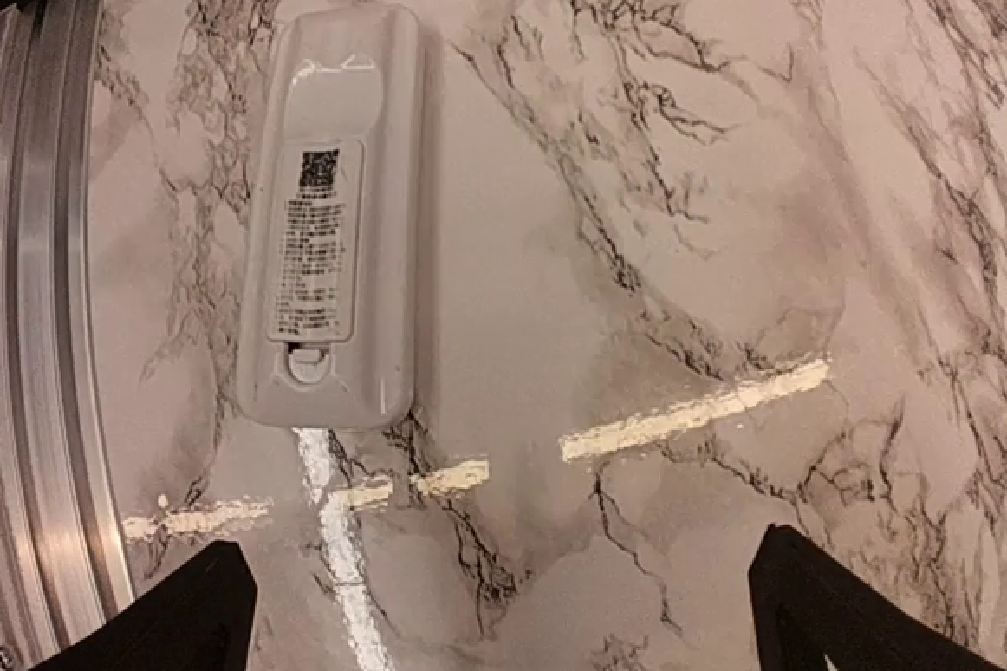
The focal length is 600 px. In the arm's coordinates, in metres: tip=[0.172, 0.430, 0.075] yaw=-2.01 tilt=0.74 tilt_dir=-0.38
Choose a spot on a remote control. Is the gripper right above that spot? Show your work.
Remote control: pixel (331, 210)
Going straight down, the gripper lands at: (513, 526)
Gap right in the image ~ -0.047 m
Gap up in the image ~ 0.083 m
Image right, in the arm's axes = (cos(yaw), sin(yaw)) = (cos(-2.01), sin(-2.01)) = (-0.425, -0.905)
Image up, in the arm's axes = (-sin(yaw), cos(yaw)) = (0.905, -0.425)
Move = gap right * image right + gap up * image up = -0.047 * (-0.425, -0.905) + 0.083 * (0.905, -0.425) = (0.095, 0.007) m
Goal = tip + move = (0.172, 0.430) + (0.095, 0.007) = (0.267, 0.437) m
Distance to move = sqrt(0.095**2 + 0.007**2) = 0.095 m
Lined up (within 0.02 m)? 0.095 >= 0.02, so no
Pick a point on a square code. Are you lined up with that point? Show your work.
Square code: pixel (316, 170)
Going straight down, the gripper lands at: (513, 526)
Gap right in the image ~ -0.053 m
Gap up in the image ~ 0.096 m
Image right, in the arm's axes = (cos(yaw), sin(yaw)) = (cos(-2.01), sin(-2.01)) = (-0.425, -0.905)
Image up, in the arm's axes = (-sin(yaw), cos(yaw)) = (0.905, -0.425)
Move = gap right * image right + gap up * image up = -0.053 * (-0.425, -0.905) + 0.096 * (0.905, -0.425) = (0.109, 0.007) m
Goal = tip + move = (0.172, 0.430) + (0.109, 0.007) = (0.281, 0.437) m
Distance to move = sqrt(0.109**2 + 0.007**2) = 0.109 m
Lined up (within 0.02 m)? 0.109 >= 0.02, so no
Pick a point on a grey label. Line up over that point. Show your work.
Grey label: pixel (316, 240)
Going straight down, the gripper lands at: (513, 526)
Gap right in the image ~ -0.051 m
Gap up in the image ~ 0.076 m
Image right, in the arm's axes = (cos(yaw), sin(yaw)) = (cos(-2.01), sin(-2.01)) = (-0.425, -0.905)
Image up, in the arm's axes = (-sin(yaw), cos(yaw)) = (0.905, -0.425)
Move = gap right * image right + gap up * image up = -0.051 * (-0.425, -0.905) + 0.076 * (0.905, -0.425) = (0.090, 0.014) m
Goal = tip + move = (0.172, 0.430) + (0.090, 0.014) = (0.262, 0.444) m
Distance to move = sqrt(0.090**2 + 0.014**2) = 0.091 m
Lined up to begin with (within 0.02 m)? 0.091 >= 0.02, so no
